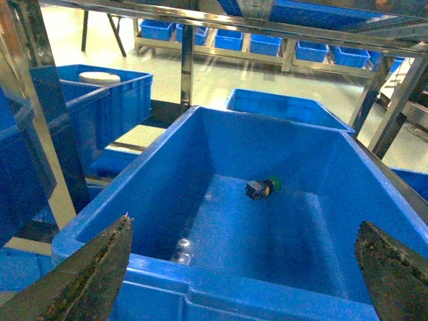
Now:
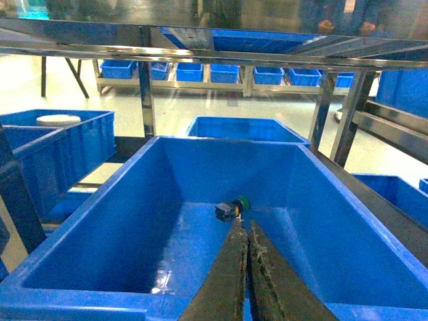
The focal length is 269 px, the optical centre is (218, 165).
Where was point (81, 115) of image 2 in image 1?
[120, 74]
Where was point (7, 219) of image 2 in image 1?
[57, 172]
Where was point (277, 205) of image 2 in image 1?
[307, 190]
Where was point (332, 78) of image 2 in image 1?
[387, 62]
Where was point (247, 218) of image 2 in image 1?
[276, 199]
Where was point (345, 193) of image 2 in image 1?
[390, 191]
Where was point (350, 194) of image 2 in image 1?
[395, 192]
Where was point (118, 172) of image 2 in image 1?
[159, 139]
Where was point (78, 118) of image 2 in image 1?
[118, 78]
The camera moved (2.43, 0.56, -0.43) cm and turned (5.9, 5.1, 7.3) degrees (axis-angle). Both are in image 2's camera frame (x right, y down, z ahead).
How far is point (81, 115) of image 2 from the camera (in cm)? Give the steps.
In image 1: (120, 74)
Lens distortion: small
Corrected for the turn = (120, 74) rotated by (-5.9, -5.1, -7.3) degrees = (86, 116)
Disparity in x = 86 - 81 = 5 px, too small to triangulate
Estimated depth ≈ 104.1 cm
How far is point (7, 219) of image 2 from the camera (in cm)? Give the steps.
In image 1: (57, 172)
Lens distortion: small
Corrected for the turn = (57, 172) rotated by (-5.9, -5.1, -7.3) degrees = (25, 225)
Disparity in x = 25 - 7 = 18 px
Pixels from centre = 25 - 218 = -193 px
Depth = (focal length × move right - pixels from centre × move ahead) / disparity = (269 × 2.43 - (-193) × (-0.43)) / 18 = (653.67 - 82.99) / 18 = 570.68 / 18 = 31.7 cm
